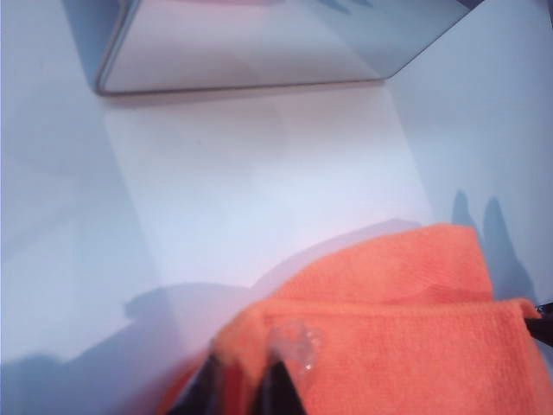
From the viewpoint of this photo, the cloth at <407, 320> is 17 cm away.
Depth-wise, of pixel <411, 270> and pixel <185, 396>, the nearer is pixel <185, 396>.
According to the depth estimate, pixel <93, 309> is 11 cm from the camera.
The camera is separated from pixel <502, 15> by 55 cm.
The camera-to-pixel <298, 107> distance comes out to 19 cm.
